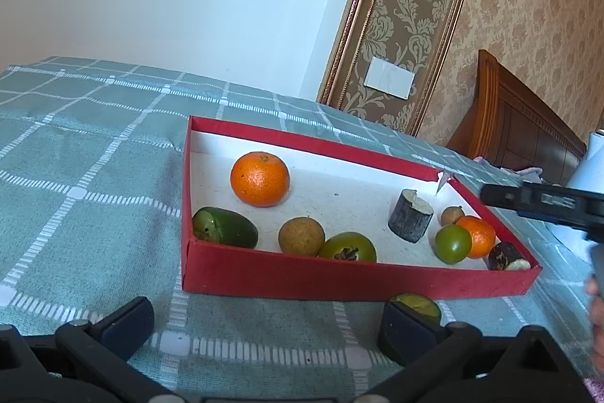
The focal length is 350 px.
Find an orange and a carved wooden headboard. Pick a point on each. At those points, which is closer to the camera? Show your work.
Orange: pixel (259, 178), depth ~ 24.5 cm
Carved wooden headboard: pixel (509, 127), depth ~ 114.9 cm
Compare the depths: 24.5 < 114.9
Answer: orange
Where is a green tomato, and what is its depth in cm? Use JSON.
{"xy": [452, 240], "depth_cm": 26.4}
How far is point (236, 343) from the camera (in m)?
0.155
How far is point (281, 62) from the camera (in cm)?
88.3
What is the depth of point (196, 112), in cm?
42.7
